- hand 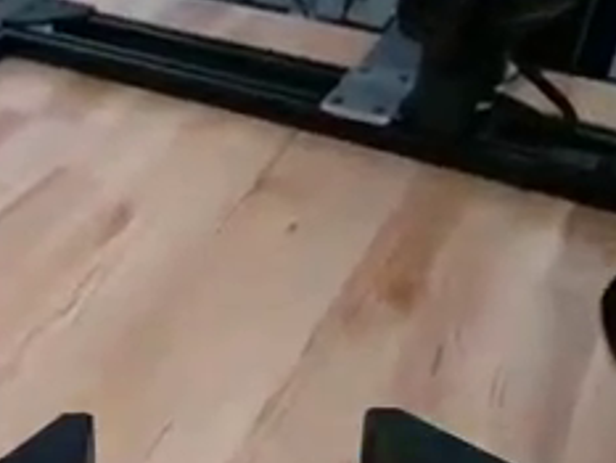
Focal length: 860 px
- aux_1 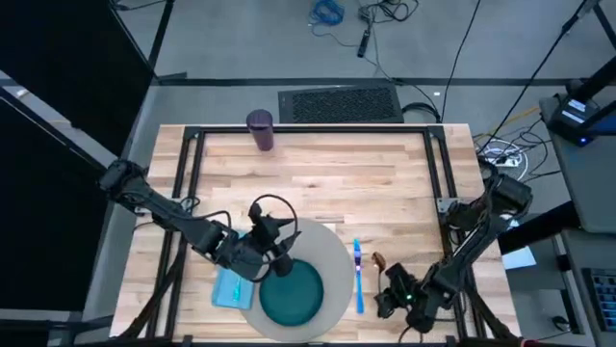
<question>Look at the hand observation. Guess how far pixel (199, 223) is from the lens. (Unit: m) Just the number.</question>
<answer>0.542</answer>
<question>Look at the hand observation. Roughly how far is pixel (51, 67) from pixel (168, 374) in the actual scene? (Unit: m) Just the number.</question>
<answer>0.372</answer>
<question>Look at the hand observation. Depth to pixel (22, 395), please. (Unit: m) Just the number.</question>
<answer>0.409</answer>
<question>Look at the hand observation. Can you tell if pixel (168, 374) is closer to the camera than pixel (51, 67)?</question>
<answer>Yes.</answer>
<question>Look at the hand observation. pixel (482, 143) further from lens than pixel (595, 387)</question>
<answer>Yes.</answer>
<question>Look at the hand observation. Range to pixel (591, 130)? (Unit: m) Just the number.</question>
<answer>0.641</answer>
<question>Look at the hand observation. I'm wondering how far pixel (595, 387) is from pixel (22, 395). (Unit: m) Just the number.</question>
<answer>0.291</answer>
